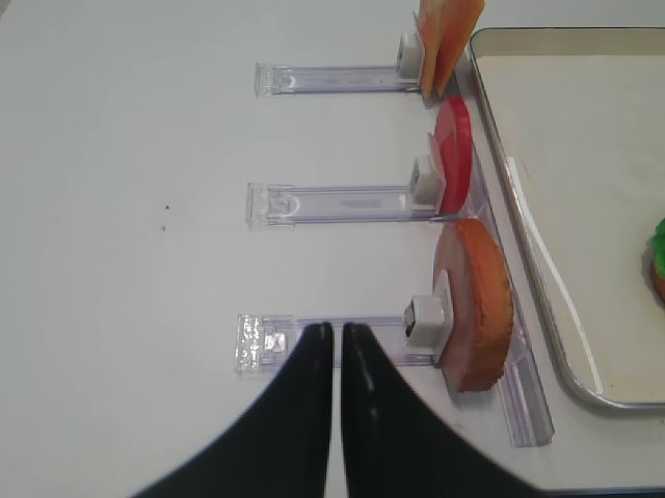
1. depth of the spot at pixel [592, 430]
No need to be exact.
Seen from the camera, the spot at pixel [592, 430] lies at a depth of 11 in.
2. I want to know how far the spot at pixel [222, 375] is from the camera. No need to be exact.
The scene depth at the spot at pixel [222, 375] is 12 in.
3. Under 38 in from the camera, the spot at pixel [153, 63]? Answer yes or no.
yes
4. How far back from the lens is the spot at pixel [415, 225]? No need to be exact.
The distance from the camera to the spot at pixel [415, 225] is 14 in.
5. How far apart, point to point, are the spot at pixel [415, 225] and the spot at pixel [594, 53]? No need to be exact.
Straight-line distance, the spot at pixel [415, 225] to the spot at pixel [594, 53]: 10 in.
